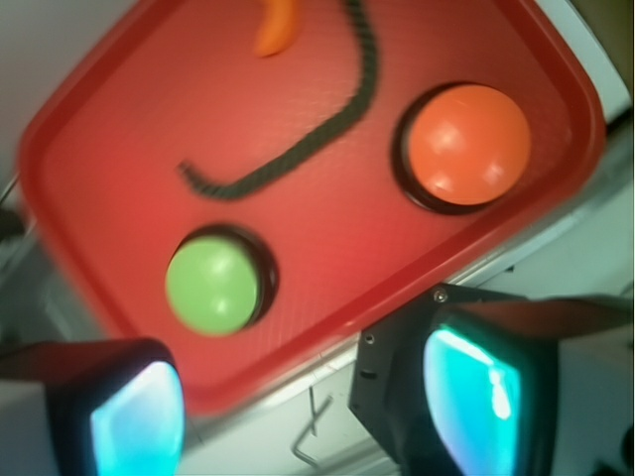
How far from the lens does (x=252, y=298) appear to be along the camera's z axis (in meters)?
0.230

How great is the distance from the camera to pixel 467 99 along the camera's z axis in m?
0.182

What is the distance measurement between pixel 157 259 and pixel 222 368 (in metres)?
0.110

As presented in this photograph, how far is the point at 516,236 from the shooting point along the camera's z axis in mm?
225

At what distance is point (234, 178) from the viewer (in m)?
0.249

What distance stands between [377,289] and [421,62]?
163 mm

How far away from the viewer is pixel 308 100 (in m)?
0.233

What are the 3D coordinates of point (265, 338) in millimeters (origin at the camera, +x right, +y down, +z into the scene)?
(-30, 80, 271)

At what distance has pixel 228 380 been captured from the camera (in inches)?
11.22

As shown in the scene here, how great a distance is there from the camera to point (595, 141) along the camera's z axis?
0.203 metres

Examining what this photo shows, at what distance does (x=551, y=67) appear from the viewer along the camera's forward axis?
0.205 meters

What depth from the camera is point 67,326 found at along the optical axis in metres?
0.318

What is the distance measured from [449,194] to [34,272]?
383 millimetres

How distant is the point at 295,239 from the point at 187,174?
0.325ft

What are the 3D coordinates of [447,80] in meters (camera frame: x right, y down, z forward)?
(0.101, -0.112, 0.218)

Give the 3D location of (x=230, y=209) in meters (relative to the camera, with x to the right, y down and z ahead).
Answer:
(-0.055, -0.026, 0.253)

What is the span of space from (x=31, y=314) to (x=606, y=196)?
1.734ft

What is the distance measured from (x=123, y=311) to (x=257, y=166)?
17.8 centimetres
